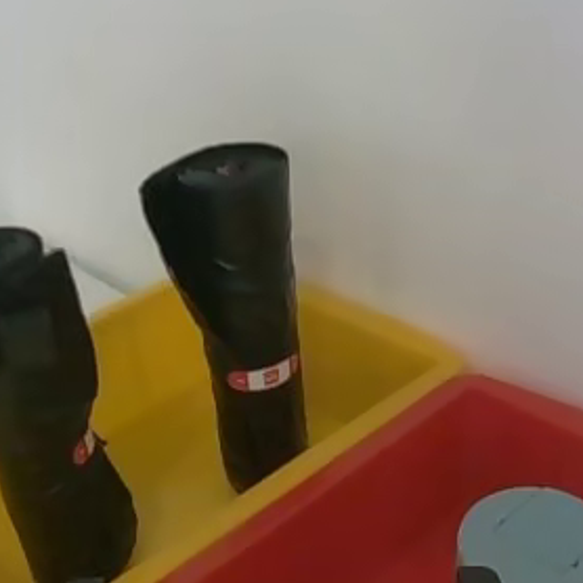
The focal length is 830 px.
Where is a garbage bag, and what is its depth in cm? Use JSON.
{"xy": [214, 206], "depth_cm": 30.9}
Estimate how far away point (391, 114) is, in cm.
35.1
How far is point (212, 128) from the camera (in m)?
0.45
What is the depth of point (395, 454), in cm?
33.0
